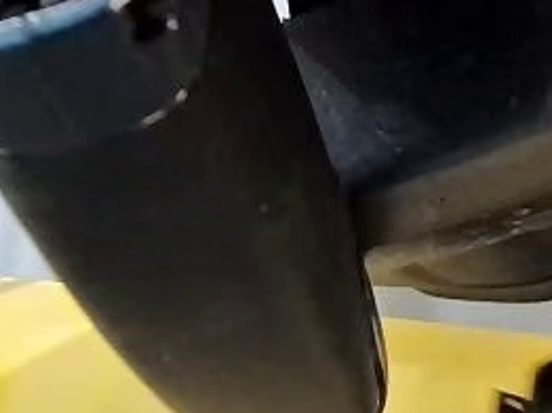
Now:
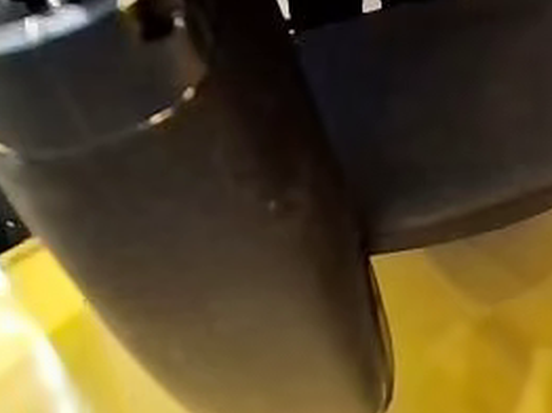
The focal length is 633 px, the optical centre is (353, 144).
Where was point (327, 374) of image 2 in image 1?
on the gripper
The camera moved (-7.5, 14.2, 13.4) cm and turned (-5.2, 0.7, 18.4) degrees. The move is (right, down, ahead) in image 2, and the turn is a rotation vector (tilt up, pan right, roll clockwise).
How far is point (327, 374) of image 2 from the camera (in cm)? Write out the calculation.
Same point in image 1: it moves with the camera, so can't triangulate
Depth by eye ≈ 7.2 cm
